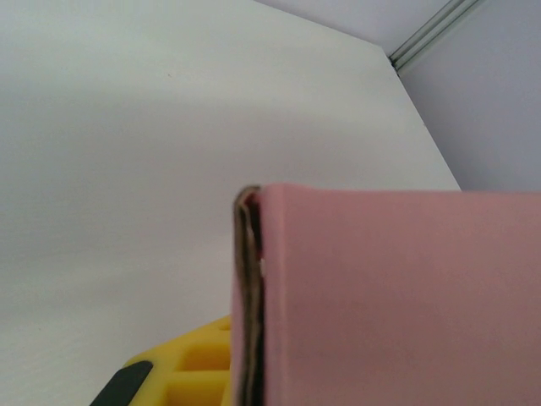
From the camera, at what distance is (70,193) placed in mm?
229

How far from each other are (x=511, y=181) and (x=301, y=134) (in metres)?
0.47

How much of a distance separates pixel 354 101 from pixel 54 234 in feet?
1.49

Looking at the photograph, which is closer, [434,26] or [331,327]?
[331,327]

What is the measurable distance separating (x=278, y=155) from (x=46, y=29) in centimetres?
23.7

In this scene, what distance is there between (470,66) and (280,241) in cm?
78.7

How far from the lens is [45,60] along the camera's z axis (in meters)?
0.26

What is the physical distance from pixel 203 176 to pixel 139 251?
3.58 inches

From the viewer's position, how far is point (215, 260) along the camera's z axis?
0.27m

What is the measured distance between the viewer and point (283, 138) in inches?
15.15

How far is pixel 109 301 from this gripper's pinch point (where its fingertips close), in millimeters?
162

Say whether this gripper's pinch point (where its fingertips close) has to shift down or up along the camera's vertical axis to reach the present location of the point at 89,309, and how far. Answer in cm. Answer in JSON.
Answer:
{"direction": "down", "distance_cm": 3.2}

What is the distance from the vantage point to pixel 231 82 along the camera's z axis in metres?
0.38

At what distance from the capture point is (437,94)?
71.6 centimetres

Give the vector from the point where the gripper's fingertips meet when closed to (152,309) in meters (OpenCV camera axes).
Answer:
(-0.081, 0.039, 0.133)

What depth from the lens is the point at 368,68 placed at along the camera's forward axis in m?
0.61

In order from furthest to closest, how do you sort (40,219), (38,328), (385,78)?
(385,78)
(40,219)
(38,328)

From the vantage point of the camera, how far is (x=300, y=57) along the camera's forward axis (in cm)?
48.7

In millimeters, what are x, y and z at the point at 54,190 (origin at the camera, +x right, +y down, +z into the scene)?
(-145, -8, 224)

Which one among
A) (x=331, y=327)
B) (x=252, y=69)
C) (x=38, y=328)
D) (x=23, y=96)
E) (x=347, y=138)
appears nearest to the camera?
(x=331, y=327)

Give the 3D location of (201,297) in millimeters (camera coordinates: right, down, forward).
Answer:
(-50, 71, 249)

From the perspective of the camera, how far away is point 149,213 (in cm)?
25.5

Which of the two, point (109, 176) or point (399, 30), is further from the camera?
point (399, 30)

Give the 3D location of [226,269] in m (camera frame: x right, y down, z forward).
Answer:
(-0.034, 0.054, 0.270)

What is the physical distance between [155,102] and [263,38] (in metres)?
0.22

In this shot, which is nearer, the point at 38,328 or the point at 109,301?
the point at 38,328

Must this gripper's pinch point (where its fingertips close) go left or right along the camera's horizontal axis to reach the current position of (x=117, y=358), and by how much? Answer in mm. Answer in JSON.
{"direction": "left", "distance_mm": 95}
